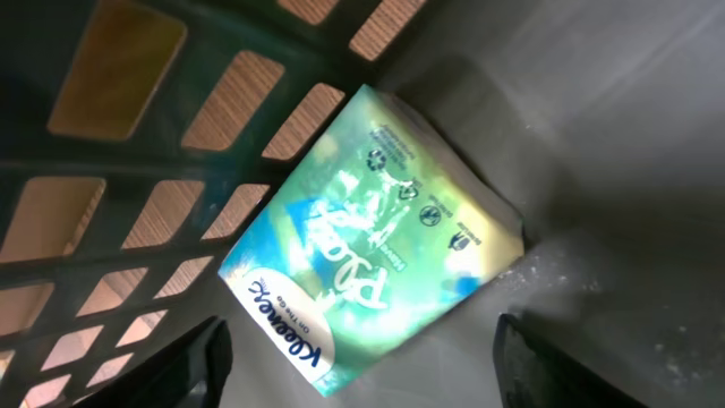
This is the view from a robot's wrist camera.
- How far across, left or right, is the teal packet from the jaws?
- right by 0.6 cm
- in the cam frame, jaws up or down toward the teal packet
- up
